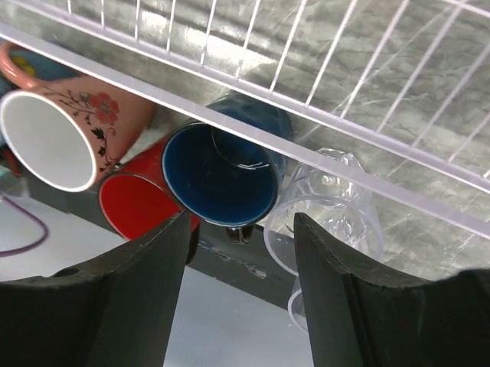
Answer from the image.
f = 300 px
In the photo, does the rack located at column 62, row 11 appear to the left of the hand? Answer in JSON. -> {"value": true}
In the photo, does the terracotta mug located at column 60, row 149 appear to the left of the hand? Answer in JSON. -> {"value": true}
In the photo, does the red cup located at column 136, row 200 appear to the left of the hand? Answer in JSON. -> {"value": true}
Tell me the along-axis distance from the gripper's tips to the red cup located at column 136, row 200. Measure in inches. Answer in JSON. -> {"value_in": 4}
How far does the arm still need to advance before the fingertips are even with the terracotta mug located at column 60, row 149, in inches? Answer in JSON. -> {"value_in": 4}
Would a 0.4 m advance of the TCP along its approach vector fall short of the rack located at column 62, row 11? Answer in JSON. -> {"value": false}
